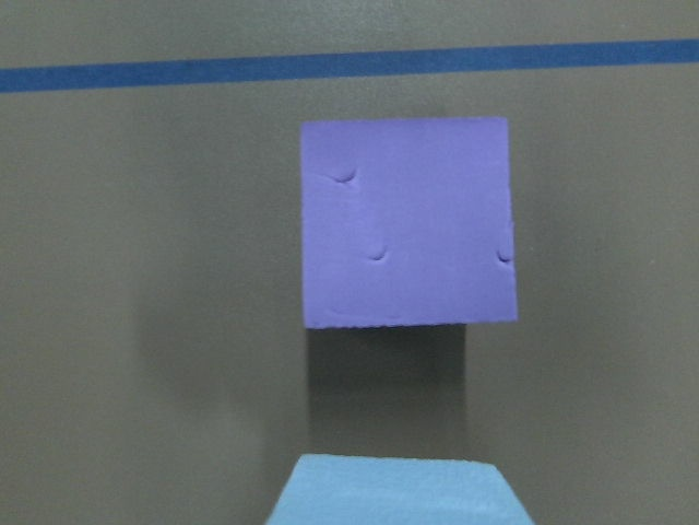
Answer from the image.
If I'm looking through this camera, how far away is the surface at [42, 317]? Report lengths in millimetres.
Along the camera's viewing axis, the surface at [42, 317] is 203 mm out.

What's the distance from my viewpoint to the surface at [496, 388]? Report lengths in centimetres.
The camera sees the surface at [496, 388] at a depth of 20.3 cm.

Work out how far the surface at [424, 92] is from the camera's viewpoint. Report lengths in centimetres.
The surface at [424, 92] sits 20.9 cm from the camera.

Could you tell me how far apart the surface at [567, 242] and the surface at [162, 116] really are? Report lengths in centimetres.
The Euclidean distance from the surface at [567, 242] to the surface at [162, 116] measures 17.4 cm.

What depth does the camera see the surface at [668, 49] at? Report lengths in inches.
The distance between the lens and the surface at [668, 49] is 8.3 in.

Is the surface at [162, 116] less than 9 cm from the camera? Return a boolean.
False

